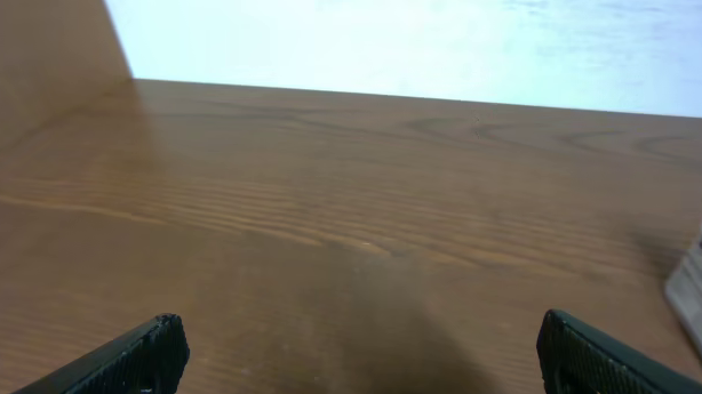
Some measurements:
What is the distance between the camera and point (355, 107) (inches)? I'd say 22.1 in.
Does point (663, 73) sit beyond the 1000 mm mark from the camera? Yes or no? no
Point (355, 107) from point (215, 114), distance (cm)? It comes to 20.9 cm.
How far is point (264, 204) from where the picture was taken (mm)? Depth: 383 mm.
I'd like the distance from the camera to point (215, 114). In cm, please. That's 55.6 cm.
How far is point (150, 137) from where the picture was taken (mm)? It's about 501 mm away.
